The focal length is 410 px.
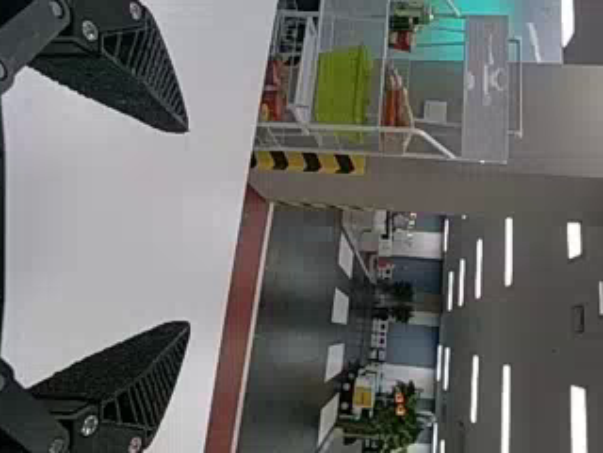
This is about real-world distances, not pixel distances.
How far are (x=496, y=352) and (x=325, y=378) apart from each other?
2713 mm

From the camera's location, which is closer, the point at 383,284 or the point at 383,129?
the point at 383,129

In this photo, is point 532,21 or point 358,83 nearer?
point 358,83

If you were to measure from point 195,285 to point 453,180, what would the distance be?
200.6 centimetres

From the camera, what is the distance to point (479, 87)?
1.705 m

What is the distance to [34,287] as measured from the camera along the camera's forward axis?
29.7 cm

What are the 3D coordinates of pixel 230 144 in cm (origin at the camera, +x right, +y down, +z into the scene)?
(-9.3, -11.1, 56.5)

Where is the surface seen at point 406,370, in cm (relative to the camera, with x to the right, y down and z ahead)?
(236.0, 324.3, 899.2)

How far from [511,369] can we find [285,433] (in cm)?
318.2

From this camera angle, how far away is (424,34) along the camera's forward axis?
2.195m

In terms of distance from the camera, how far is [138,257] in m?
0.398

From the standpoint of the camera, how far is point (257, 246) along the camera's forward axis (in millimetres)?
3199

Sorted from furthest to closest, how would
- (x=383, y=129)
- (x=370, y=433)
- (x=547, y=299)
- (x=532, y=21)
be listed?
(x=370, y=433), (x=547, y=299), (x=532, y=21), (x=383, y=129)

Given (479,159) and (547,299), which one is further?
(547,299)

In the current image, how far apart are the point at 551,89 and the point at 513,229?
13.516 ft

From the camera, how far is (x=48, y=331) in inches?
12.16

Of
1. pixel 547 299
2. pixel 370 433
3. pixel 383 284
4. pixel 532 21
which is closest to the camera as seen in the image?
pixel 532 21

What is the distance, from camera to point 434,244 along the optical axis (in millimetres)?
9419

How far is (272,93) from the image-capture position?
174.7cm

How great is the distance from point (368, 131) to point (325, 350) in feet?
15.795

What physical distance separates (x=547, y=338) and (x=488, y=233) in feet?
11.073

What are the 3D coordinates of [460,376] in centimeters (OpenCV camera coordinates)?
(336.9, 317.3, 832.0)

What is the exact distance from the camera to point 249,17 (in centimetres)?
59.4
